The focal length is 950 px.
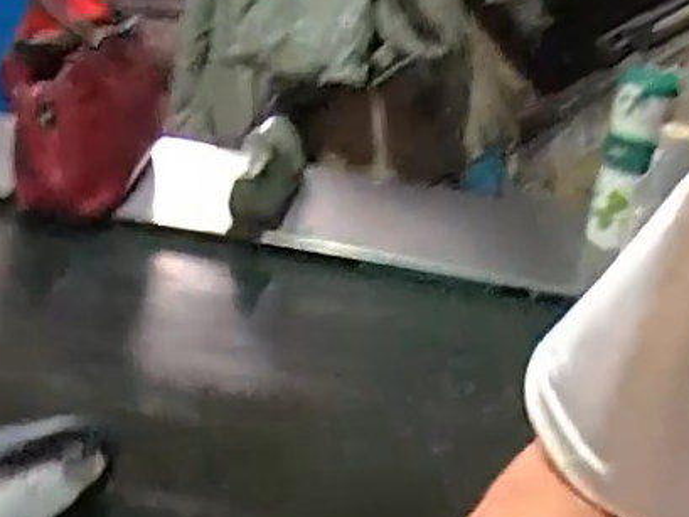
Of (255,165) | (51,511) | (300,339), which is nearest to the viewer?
(51,511)

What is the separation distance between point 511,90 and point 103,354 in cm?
81.8

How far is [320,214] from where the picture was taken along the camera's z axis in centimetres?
130.9

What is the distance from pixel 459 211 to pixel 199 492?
0.665 meters

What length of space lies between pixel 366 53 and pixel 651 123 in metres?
0.544

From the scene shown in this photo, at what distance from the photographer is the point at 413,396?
38.70 inches

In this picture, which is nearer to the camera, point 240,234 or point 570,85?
point 240,234

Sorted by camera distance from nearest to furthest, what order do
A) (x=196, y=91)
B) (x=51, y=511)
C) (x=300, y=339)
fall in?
(x=51, y=511) → (x=300, y=339) → (x=196, y=91)

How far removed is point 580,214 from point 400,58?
0.389m

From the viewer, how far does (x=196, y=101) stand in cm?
187.6

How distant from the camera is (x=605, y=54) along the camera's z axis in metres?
1.558

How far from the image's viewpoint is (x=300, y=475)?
88.0 centimetres

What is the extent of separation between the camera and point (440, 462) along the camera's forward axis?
0.918 metres

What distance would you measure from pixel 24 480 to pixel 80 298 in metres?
0.450

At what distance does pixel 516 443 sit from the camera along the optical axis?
943 millimetres

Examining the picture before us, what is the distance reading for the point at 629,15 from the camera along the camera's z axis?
4.988 feet

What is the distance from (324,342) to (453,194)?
0.421m

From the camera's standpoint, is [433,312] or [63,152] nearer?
[433,312]

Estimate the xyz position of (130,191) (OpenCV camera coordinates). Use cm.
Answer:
(-28.0, -8.8, 124.4)

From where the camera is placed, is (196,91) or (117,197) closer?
(117,197)

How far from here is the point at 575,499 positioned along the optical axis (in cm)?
42.5

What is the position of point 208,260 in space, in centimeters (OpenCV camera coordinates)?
(-16.4, 0.2, 114.3)

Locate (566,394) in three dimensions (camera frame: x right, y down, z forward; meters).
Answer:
(0.096, 0.059, 0.412)
